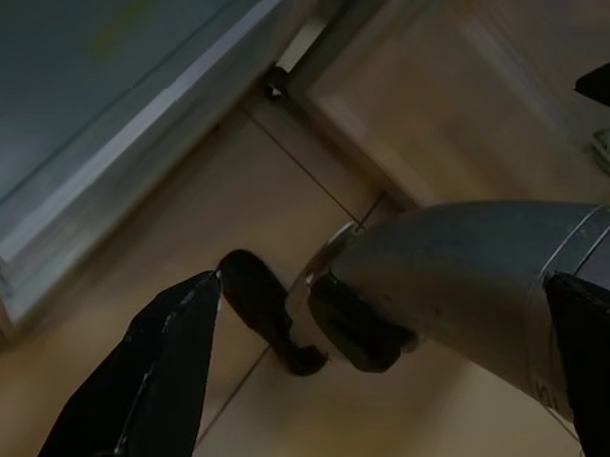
Given the surface at <570, 389> and the surface at <511, 276>, the farther one from the lens is the surface at <511, 276>.
The extra depth of the surface at <266, 286> over the surface at <590, 153> is 22.4 centimetres.
Relative to the camera, the surface at <7, 348> sits at a depth of 60.8 centimetres.
Of the surface at <528, 250> and the surface at <251, 98>, the more remote from the camera is the surface at <251, 98>.
A straight line from the surface at <590, 153> to the surface at <528, 250> would be 34.5 centimetres long.
